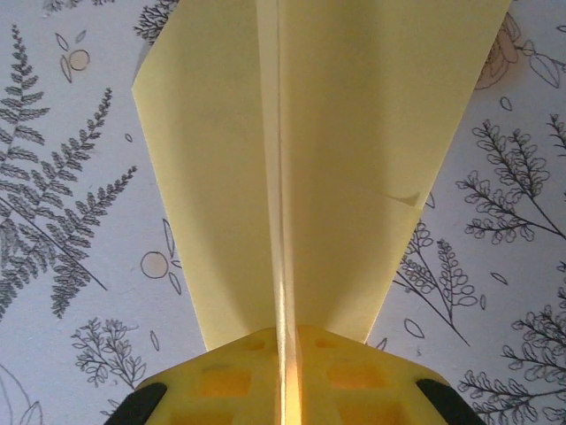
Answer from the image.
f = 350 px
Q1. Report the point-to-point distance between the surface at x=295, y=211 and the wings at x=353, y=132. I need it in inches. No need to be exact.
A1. 1 inch.

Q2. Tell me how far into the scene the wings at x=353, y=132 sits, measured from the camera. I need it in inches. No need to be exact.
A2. 4 inches.

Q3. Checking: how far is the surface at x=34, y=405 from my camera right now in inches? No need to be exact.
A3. 4 inches.

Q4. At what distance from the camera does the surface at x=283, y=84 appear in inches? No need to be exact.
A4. 4 inches.

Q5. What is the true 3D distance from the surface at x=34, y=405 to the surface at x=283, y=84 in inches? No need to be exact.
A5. 5 inches.

